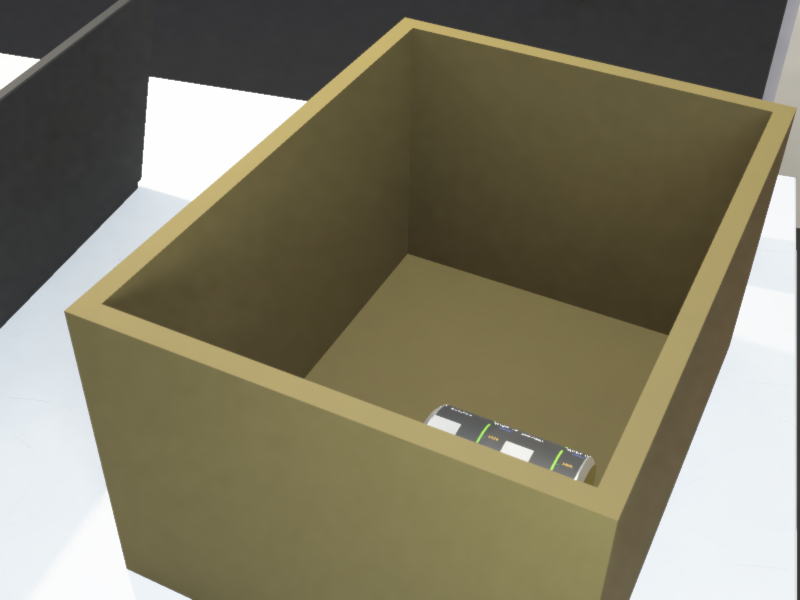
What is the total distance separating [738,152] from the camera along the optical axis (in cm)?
76.0

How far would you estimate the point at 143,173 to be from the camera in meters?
1.061

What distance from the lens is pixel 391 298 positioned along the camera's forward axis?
0.912 m

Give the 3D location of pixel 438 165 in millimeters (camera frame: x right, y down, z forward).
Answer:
(32, -111, 888)

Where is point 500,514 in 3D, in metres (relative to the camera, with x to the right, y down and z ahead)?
(0.046, 0.098, 0.492)

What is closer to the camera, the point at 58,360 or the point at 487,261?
the point at 58,360

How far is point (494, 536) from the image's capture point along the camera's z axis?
0.504 metres

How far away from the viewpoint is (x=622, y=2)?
2.933 m

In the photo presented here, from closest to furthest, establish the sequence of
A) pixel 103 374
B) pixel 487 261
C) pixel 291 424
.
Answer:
1. pixel 291 424
2. pixel 103 374
3. pixel 487 261

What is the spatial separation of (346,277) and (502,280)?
15.2 cm

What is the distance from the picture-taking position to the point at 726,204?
2.584ft

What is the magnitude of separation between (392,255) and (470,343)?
11.4cm

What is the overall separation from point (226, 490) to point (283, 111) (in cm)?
64.9

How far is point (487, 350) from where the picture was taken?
864mm

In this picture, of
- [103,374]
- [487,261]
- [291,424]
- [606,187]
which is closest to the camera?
[291,424]

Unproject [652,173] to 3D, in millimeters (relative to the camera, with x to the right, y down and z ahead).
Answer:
(188, -94, 801)

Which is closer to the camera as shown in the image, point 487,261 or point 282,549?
point 282,549

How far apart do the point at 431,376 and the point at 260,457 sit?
0.301 metres

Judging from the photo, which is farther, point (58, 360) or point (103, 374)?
point (58, 360)

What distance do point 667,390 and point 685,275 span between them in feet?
1.111

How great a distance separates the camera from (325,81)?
2563 millimetres

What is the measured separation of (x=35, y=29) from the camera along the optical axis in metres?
2.754

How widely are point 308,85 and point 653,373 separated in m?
2.117
